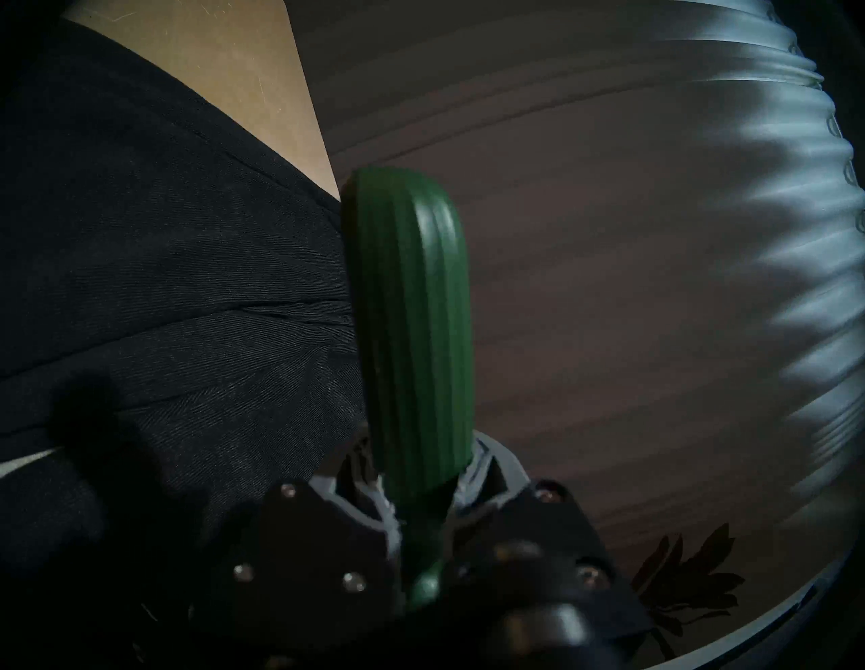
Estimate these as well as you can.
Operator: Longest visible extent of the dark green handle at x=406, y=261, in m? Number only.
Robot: 0.083
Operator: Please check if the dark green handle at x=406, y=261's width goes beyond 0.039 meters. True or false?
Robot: False
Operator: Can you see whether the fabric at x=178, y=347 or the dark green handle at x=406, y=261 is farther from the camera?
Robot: fabric
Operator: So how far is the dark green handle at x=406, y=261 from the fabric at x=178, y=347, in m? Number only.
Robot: 0.144
